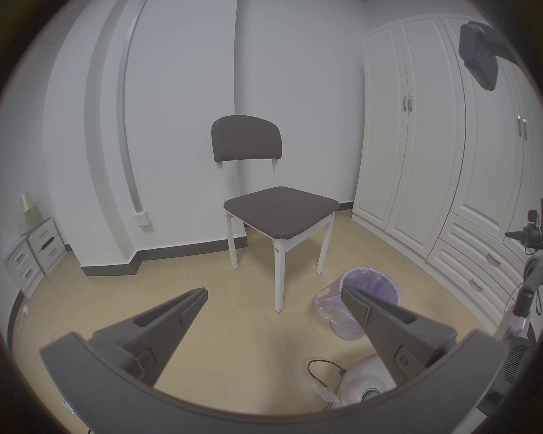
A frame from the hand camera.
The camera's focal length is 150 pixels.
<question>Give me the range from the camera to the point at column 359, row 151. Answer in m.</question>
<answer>1.306 m</answer>
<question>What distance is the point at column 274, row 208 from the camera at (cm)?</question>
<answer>53.1 cm</answer>
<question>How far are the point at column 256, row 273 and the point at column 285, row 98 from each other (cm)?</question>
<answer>124.6 cm</answer>
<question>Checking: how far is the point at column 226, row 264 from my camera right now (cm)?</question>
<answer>86.5 cm</answer>
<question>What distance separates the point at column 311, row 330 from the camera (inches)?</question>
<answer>20.0 in</answer>
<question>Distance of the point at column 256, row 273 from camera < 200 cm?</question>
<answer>yes</answer>
